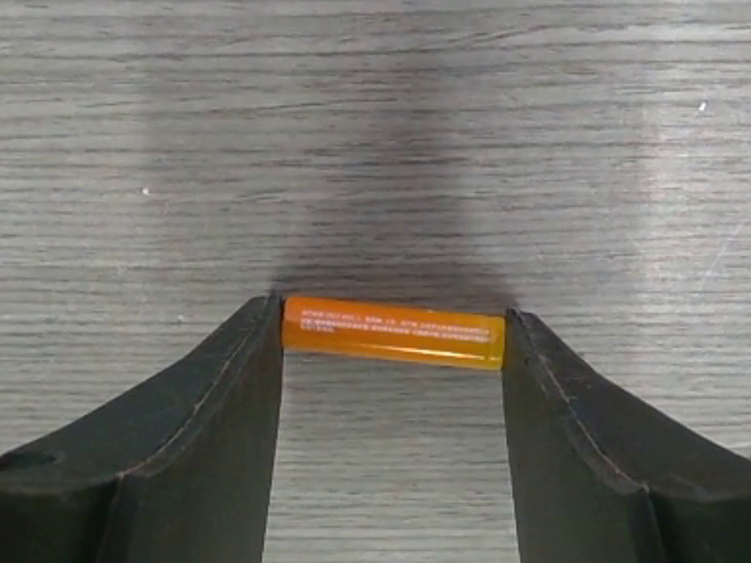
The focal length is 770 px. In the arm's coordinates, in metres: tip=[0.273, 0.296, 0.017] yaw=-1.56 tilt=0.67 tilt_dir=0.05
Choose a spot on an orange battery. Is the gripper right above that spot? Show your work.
Orange battery: at (337, 327)
Where the gripper would land: (393, 326)
Gap right in the picture ≈ -0.010 m
Gap up in the picture ≈ 0.002 m
Picture right, in the arm's axes = (cos(yaw), sin(yaw)) = (cos(-1.56), sin(-1.56)) = (0.011, -1.000)
Picture up, in the arm's axes = (-sin(yaw), cos(yaw)) = (1.000, 0.011)
Move = gap right × picture right + gap up × picture up = -0.010 × (0.011, -1.000) + 0.002 × (1.000, 0.011) = (0.002, 0.010) m
New position = tip + move = (0.273, 0.296) + (0.002, 0.010) = (0.275, 0.306) m
Length of the move = √(0.002² + 0.010²) = 0.010 m
Lined up (within 0.02 m)? 0.010 < 0.02, so yes
